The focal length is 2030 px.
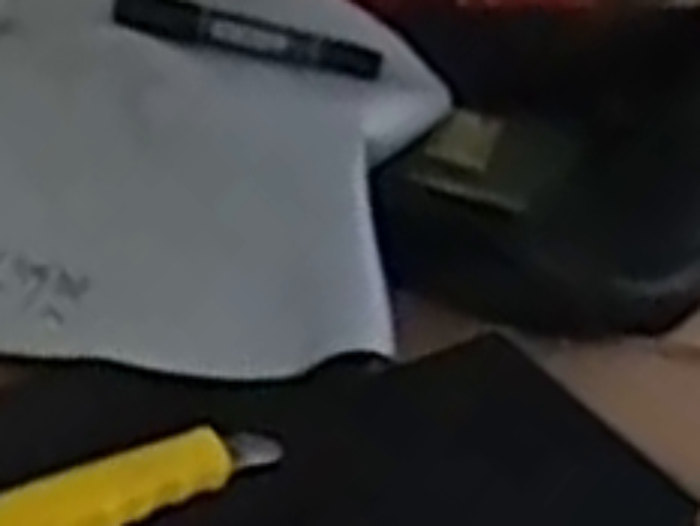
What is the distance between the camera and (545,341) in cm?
91.7

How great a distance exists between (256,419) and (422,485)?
0.242 feet

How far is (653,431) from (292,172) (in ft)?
0.641

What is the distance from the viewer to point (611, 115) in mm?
1035

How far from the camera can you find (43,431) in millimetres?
806

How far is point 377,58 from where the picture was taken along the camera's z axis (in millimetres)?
1012

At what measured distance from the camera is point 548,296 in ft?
3.052

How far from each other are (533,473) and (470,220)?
154 millimetres

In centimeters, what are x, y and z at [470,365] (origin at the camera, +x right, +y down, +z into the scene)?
(5.2, 4.4, 88.2)

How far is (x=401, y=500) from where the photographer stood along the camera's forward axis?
2.729 feet

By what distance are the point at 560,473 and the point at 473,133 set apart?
20.5cm

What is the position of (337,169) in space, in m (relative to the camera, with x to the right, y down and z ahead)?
(-0.005, -0.041, 0.899)

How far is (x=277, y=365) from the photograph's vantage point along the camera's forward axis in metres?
0.892

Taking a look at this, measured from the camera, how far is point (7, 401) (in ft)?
2.634

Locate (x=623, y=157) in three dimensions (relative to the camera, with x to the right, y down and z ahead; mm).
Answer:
(141, -54, 1040)

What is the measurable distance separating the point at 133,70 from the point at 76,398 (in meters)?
0.195

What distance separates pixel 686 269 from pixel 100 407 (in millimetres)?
281

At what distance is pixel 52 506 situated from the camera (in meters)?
0.773
